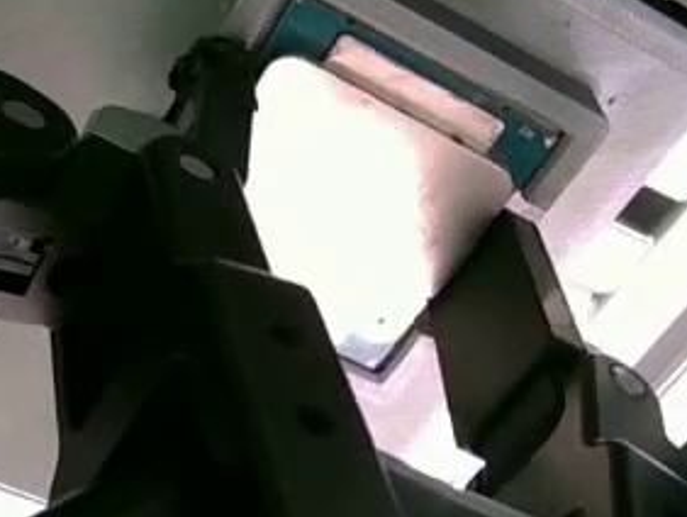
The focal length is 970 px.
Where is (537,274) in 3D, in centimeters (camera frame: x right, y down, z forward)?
(2.8, 0.2, 14.1)

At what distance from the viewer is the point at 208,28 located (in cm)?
14.9

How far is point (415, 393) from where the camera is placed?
188mm

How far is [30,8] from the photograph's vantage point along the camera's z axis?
147 mm

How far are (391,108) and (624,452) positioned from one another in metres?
0.060

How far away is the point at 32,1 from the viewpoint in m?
0.146

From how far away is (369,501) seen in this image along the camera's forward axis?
7.8 centimetres

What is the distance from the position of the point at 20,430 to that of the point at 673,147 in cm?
13.8

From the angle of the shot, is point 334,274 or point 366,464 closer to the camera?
point 366,464

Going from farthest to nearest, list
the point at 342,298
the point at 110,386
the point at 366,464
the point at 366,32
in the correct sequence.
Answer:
the point at 342,298, the point at 366,32, the point at 110,386, the point at 366,464

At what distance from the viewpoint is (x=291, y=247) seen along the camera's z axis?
153mm

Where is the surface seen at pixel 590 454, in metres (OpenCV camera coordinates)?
(0.027, 0.021, 0.107)

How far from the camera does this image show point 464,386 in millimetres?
147

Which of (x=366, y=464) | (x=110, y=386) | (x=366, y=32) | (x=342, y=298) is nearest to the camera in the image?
(x=366, y=464)

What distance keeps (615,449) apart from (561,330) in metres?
0.028

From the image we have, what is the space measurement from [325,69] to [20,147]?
0.047 m

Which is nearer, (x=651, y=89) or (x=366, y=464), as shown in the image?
(x=366, y=464)

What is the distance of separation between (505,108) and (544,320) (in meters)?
0.033

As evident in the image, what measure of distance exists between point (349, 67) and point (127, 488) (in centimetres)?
7.7

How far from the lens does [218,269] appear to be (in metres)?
0.095

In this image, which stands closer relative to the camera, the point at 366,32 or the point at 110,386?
the point at 110,386

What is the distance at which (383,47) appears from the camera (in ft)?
0.452

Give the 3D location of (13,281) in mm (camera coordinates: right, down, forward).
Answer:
(-39, 3, 112)
